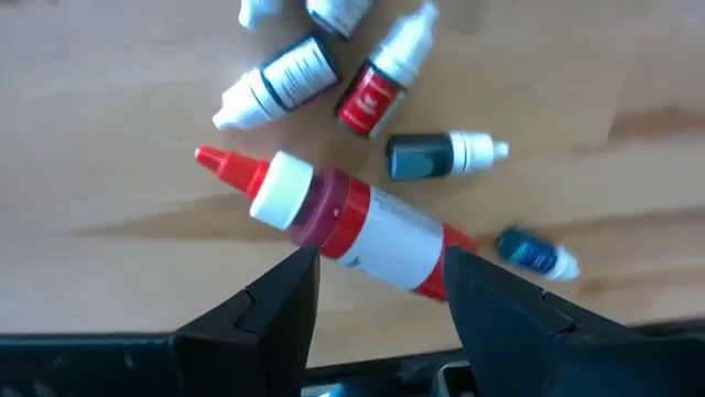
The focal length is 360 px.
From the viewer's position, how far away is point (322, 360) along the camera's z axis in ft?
0.759

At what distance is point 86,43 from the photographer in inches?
4.70

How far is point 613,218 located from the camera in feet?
0.607

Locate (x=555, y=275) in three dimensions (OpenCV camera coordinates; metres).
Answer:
(0.108, 0.040, 0.190)

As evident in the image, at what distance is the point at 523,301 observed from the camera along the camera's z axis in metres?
0.071

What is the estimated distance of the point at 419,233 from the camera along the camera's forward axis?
13.6cm

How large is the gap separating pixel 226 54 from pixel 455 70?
8.4cm

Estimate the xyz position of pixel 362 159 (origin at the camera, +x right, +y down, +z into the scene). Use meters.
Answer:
(0.003, -0.018, 0.153)

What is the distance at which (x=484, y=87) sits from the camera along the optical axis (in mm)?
140

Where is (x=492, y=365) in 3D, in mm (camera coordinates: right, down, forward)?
(31, 36, 79)

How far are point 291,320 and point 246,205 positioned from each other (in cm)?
9.9

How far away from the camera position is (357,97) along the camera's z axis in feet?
0.403

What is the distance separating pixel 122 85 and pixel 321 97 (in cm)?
7.2

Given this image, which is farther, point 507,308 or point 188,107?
point 188,107

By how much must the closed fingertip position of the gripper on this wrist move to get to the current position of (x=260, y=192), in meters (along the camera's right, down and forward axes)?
(-0.043, -0.022, 0.014)

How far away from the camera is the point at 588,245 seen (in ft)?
0.637

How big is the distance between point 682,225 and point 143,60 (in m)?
0.269

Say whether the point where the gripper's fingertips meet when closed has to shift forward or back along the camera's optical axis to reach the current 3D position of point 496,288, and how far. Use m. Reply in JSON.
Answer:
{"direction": "back", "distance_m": 0.032}

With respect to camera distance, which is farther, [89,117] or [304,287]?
[89,117]

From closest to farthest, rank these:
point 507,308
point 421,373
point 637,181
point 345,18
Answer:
1. point 507,308
2. point 345,18
3. point 637,181
4. point 421,373

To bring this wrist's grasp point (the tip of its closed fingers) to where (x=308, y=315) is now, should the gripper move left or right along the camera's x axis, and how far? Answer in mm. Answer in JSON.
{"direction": "left", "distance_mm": 22}

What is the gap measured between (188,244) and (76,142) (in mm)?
61

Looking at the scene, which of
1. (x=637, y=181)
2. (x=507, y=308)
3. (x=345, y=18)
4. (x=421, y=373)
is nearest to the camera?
(x=507, y=308)

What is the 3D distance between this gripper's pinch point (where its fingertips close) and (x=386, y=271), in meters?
0.032

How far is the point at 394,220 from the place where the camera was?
13.2 centimetres

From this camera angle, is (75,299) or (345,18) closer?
(345,18)

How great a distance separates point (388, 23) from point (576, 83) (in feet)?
0.266
